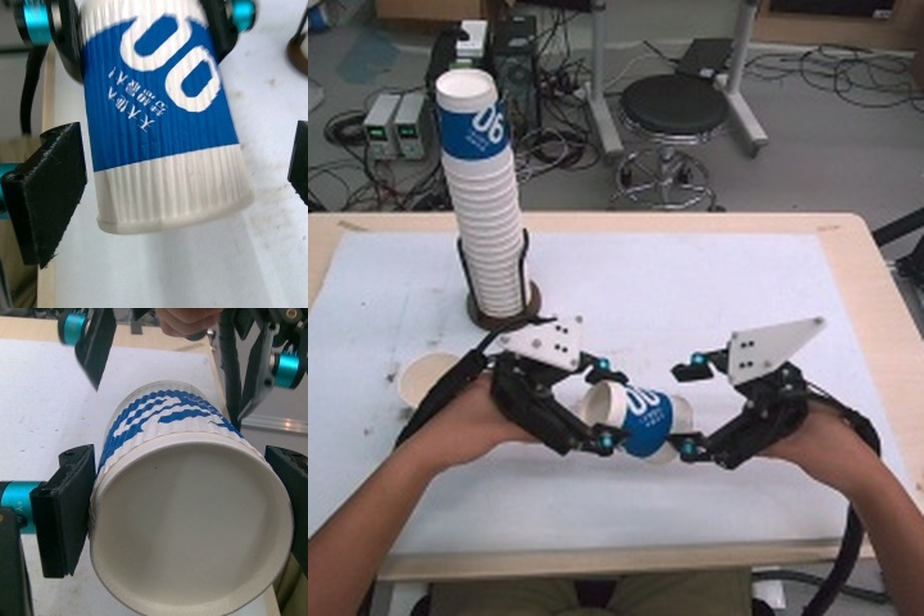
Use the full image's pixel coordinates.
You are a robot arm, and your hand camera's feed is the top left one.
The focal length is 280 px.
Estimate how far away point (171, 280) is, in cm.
20.7
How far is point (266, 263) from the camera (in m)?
0.21
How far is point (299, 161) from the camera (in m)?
0.10
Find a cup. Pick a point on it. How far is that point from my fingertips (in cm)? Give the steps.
Where the fingertips would meet: pixel (187, 169), depth ≈ 11.2 cm
Cup: pixel (163, 128), depth ≈ 10.3 cm
Forward = object depth - fingertip depth = 10.3 - 11.2 = -0.9 cm
Right of the fingertips ≈ -1.0 cm
Down from the fingertips ≈ -1.6 cm
Straight-line distance = √(forward² + right² + down²) = √((-0.9)² + (-1.0)² + (-1.6)²) = 2.1 cm
